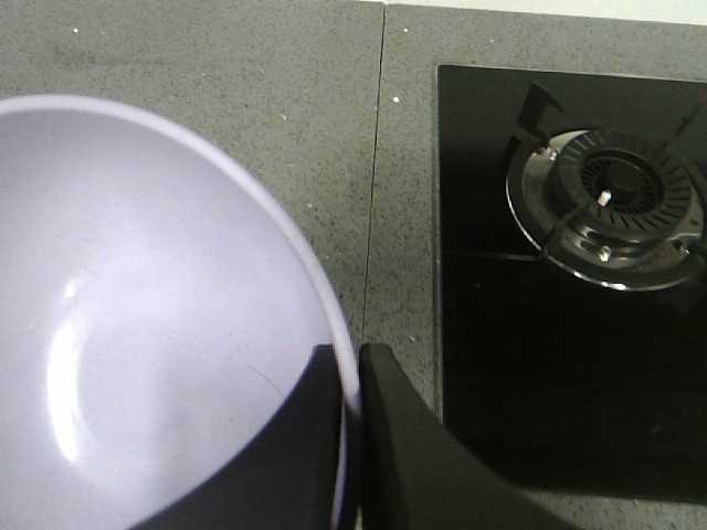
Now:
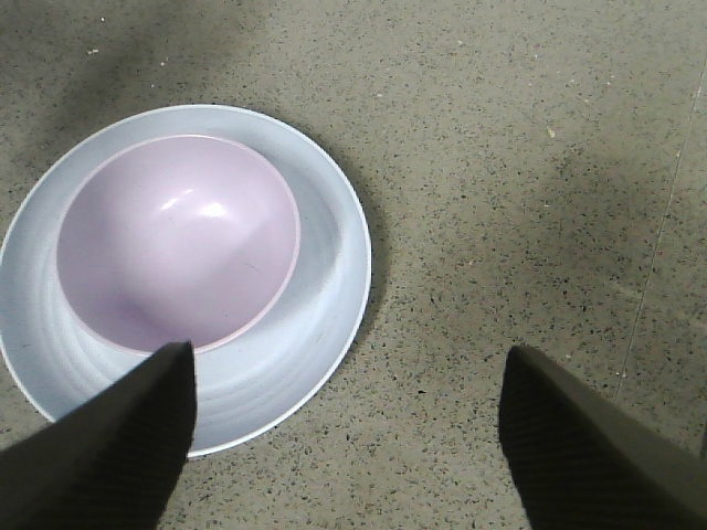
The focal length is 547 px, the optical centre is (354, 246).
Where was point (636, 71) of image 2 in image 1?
[336, 63]
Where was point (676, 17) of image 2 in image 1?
[357, 23]
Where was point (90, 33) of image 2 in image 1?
out of view
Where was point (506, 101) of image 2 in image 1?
[247, 104]
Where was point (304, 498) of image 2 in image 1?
hidden
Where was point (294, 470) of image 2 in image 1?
hidden
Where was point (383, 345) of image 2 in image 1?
hidden
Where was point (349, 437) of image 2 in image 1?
hidden
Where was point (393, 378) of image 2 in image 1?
hidden
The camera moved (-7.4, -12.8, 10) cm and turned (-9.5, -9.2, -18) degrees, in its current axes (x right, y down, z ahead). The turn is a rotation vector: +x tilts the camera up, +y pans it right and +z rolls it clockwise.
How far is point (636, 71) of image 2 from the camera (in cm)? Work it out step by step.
In image 1: (336, 63)
Lens distortion: small
Without the rotation = (336, 63) rotated by (9.5, 9.2, 18) degrees = (503, -29)
Parallax in x = 503 - 636 = -133 px
Pixels from centre = 503 - 354 = 149 px
Depth = (focal length × move right - pixels from centre × move ahead) / parallax = (547 × (-7.4) - 149 × 10) / (-133) = (-4047.8 - 1490) / (-133) = -5537.8 / (-133) = 41.6 cm
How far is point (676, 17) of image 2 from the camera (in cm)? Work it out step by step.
In image 1: (357, 23)
Lens distortion: small
Without the rotation = (357, 23) rotated by (9.5, 9.2, 18) degrees = (541, -69)
Parallax in x = 541 - 676 = -135 px
Pixels from centre = 541 - 354 = 187 px
Depth = (focal length × move right - pixels from centre × move ahead) / parallax = (547 × (-7.4) - 187 × 10) / (-135) = (-4047.8 - 1870) / (-135) = -5917.8 / (-135) = 43.8 cm
